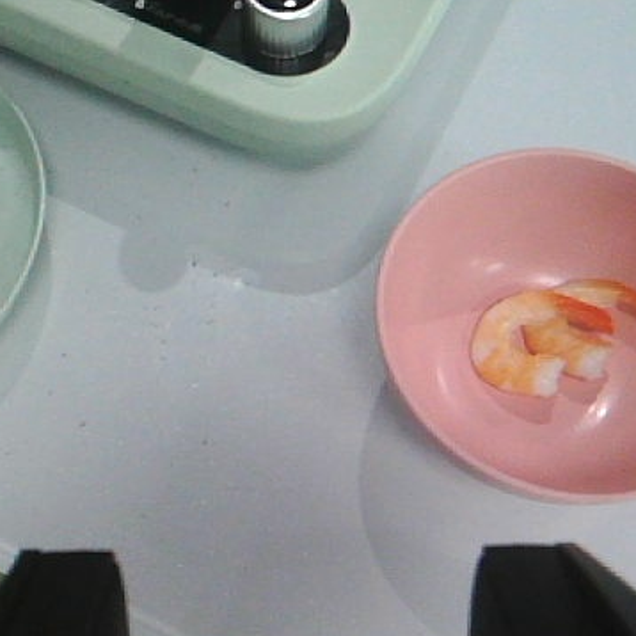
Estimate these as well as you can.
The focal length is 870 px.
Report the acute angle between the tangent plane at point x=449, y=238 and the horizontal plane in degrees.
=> ~62°.
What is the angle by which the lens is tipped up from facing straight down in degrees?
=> ~26°.
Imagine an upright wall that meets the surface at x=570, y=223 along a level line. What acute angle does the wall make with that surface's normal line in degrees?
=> ~62°.
